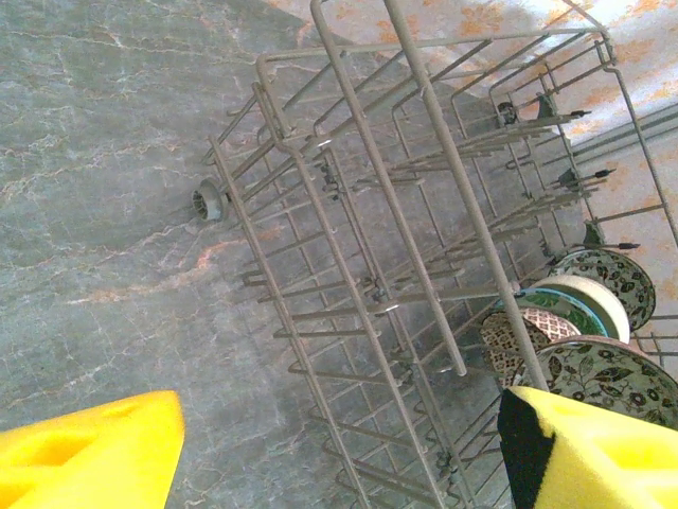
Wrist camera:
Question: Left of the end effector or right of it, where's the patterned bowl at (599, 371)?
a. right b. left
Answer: a

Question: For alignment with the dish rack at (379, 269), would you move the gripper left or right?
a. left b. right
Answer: b

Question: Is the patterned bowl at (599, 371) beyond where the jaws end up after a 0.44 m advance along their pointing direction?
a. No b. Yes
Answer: a

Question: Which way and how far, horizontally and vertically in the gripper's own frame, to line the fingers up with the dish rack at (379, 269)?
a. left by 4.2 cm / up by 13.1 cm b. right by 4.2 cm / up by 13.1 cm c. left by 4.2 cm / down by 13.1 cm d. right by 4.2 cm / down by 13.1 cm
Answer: d

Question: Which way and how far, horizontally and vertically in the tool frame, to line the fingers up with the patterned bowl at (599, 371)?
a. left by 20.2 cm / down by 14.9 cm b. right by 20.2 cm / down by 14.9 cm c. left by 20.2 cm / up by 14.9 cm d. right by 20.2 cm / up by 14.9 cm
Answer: b

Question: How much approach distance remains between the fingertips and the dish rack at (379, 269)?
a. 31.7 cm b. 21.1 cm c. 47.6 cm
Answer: a

